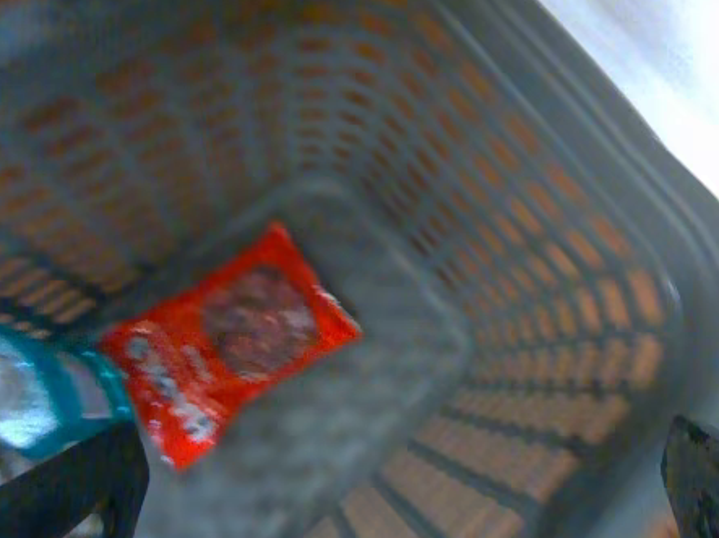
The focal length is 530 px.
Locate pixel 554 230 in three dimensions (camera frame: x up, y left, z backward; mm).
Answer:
(22, -111, -291)

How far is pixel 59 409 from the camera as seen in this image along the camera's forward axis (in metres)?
0.29

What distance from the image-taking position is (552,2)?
48.9cm

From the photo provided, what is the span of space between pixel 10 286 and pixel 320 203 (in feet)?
0.76

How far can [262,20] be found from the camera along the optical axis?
10.90 inches

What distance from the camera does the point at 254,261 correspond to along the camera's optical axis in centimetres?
44.1

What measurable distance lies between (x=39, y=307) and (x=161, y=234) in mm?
89

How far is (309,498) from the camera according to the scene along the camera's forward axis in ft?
1.34

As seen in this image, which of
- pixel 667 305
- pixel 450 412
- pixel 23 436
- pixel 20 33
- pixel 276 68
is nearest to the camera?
pixel 20 33

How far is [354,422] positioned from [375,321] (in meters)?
0.08

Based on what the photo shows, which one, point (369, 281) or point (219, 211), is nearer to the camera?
point (219, 211)

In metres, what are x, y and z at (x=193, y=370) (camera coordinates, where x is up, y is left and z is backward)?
(-0.075, 0.122, -0.405)

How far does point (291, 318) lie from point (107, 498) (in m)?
0.34

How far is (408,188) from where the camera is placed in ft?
1.31

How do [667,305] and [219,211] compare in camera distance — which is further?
[219,211]

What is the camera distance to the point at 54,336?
1.331ft

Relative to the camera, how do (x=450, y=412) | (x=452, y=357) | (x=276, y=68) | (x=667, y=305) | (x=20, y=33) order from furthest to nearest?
(x=452, y=357), (x=450, y=412), (x=276, y=68), (x=667, y=305), (x=20, y=33)

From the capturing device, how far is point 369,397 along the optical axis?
43.2 cm

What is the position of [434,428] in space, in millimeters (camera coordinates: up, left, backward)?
(-120, -57, -392)

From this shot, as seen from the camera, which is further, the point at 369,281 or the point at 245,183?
the point at 369,281

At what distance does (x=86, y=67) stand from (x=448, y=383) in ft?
1.09

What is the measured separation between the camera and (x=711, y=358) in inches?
8.12

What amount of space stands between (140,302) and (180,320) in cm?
3.7
